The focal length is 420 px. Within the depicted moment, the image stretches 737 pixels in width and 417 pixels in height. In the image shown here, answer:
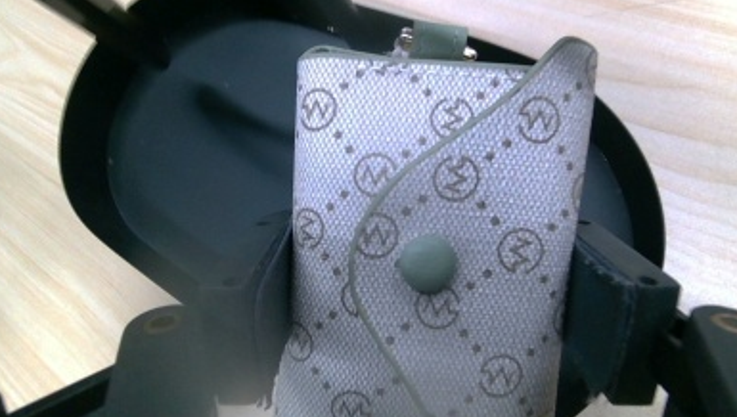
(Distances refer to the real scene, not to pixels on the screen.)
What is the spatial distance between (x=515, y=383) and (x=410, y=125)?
0.047 meters

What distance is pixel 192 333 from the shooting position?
2.45 inches

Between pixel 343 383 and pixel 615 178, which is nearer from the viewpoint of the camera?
pixel 343 383

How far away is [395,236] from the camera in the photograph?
6.8cm

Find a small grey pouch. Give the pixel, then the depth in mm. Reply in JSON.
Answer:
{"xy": [435, 251], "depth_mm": 66}

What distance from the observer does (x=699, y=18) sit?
0.167 m

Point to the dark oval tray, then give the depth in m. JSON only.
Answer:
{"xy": [156, 167], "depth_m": 0.242}

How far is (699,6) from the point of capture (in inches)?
6.62

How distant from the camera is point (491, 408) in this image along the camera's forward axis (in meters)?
0.070

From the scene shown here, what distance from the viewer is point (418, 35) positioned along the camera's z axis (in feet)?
0.257

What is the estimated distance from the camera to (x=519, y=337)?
0.069 m

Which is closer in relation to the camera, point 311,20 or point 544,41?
point 544,41

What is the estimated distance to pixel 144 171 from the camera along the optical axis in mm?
245

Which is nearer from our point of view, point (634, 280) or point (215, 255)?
point (634, 280)

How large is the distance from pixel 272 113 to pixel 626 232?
6.84 inches

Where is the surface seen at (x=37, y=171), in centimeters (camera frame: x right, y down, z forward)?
(-21.4, -2.4, 27.4)

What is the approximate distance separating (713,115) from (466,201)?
0.154 m

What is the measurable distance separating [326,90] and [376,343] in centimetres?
4.4

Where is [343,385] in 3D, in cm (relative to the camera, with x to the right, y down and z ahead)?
(-0.4, 3.2, 7.4)
